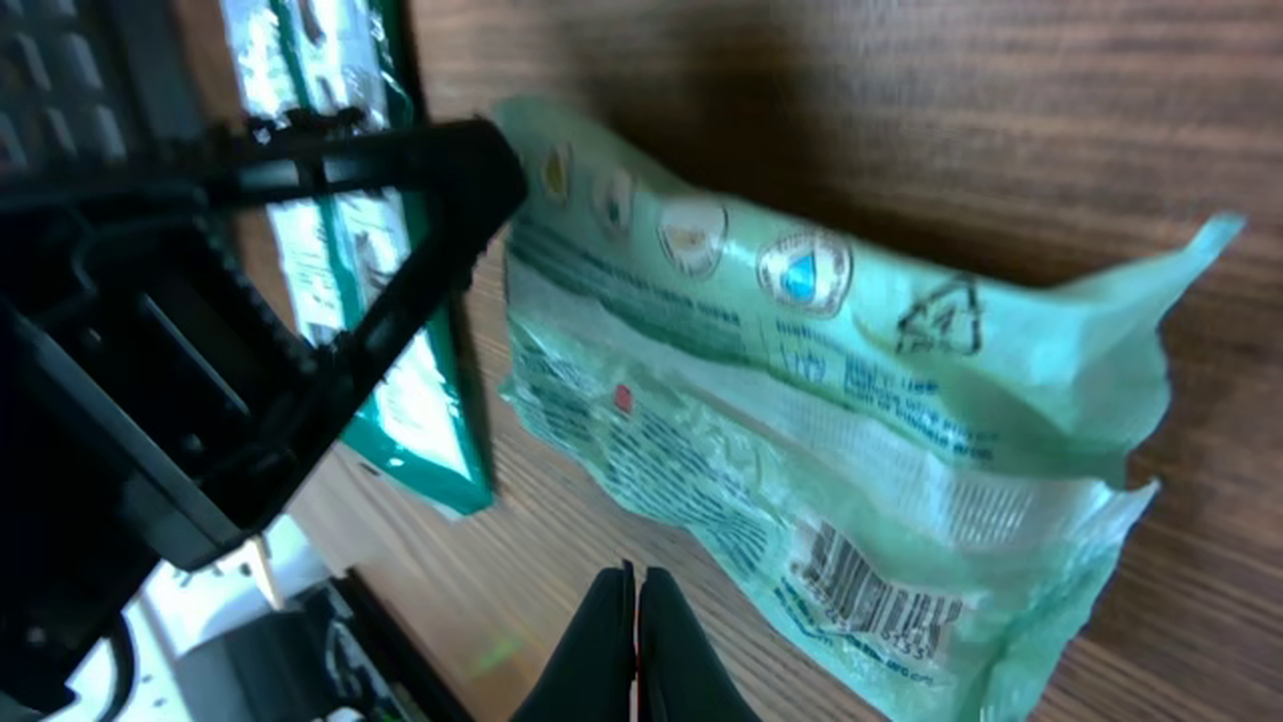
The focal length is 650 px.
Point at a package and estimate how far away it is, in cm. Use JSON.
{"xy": [863, 410], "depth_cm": 8.2}
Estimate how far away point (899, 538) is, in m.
0.086
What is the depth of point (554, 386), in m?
0.138
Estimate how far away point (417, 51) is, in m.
0.189
